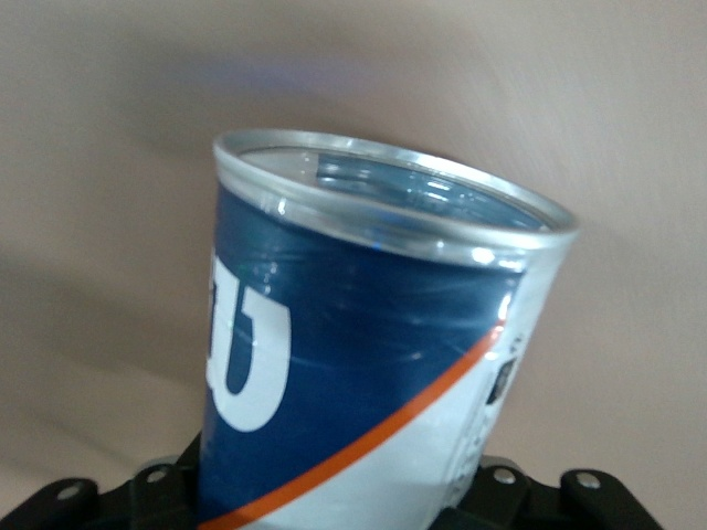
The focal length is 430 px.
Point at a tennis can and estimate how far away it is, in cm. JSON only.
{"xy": [375, 353], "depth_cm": 8.3}
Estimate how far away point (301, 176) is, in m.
0.131
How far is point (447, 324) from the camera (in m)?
0.088
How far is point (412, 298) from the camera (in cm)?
8.6
